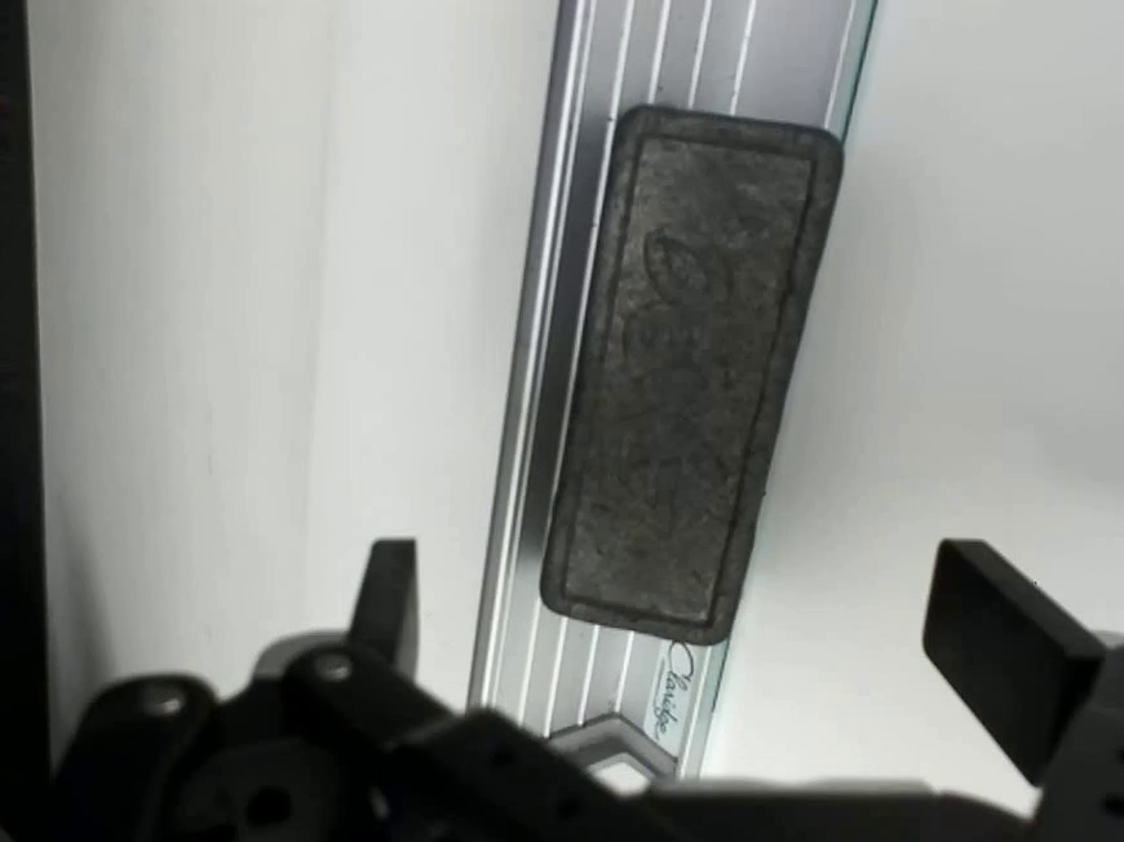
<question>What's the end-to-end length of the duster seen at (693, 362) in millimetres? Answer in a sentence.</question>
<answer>Physically, the duster seen at (693, 362) is about 118 millimetres in length.</answer>
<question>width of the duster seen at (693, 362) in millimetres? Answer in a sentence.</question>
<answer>The physical width of the duster seen at (693, 362) comes out to 48 millimetres.</answer>
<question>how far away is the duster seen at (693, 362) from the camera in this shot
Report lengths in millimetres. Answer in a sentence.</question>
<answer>The distance from the camera to the duster seen at (693, 362) is 210 millimetres.</answer>
